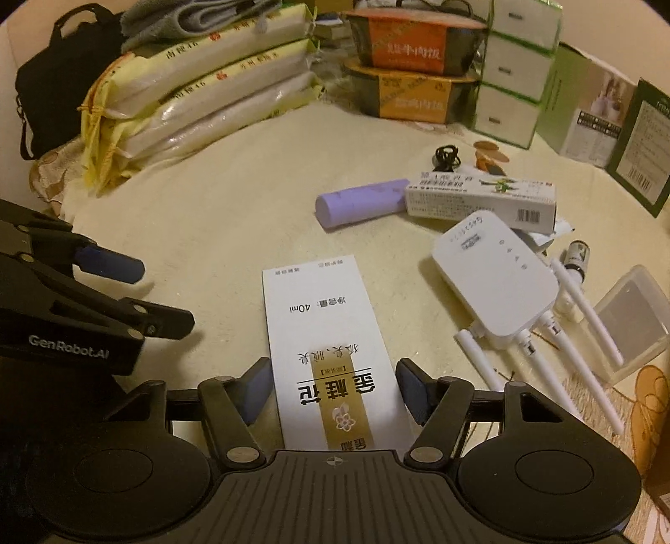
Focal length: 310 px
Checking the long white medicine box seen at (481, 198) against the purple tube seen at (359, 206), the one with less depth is the long white medicine box.
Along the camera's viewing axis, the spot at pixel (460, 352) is 0.188 m out.
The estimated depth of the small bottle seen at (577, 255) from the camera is 0.213 m.
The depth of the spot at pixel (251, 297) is 0.220 m.
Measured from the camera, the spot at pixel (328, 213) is 0.249 m away.
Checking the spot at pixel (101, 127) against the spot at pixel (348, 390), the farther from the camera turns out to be the spot at pixel (101, 127).
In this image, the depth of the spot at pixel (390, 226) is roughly 0.264 m.
